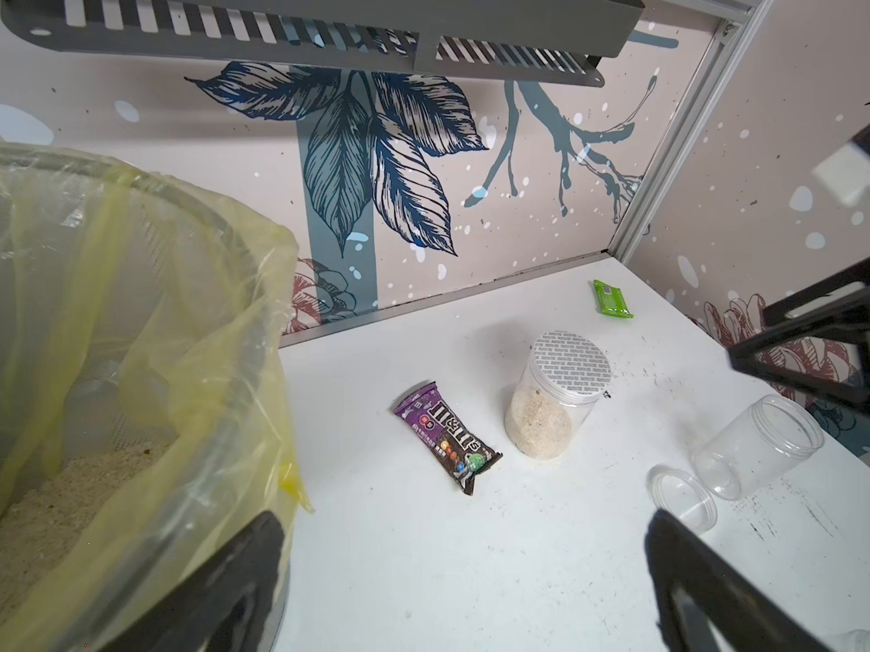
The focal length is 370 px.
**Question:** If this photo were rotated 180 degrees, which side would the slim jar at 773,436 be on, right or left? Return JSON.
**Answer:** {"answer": "left"}

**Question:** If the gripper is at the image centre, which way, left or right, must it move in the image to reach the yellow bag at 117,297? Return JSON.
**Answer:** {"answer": "left"}

